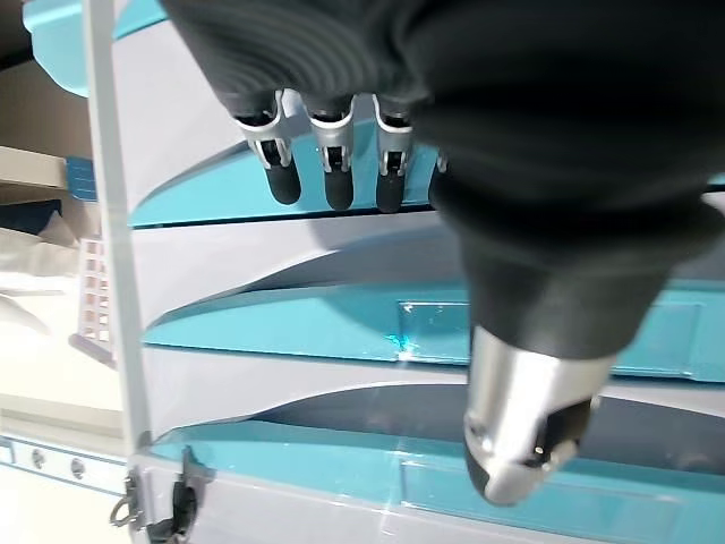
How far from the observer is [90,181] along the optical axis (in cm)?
100.9

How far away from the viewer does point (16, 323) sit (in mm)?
918

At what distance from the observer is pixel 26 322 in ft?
3.057

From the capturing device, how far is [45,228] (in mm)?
960

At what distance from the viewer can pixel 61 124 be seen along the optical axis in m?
1.085

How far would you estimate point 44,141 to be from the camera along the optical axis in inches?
43.21

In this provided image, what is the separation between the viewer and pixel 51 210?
0.994 m
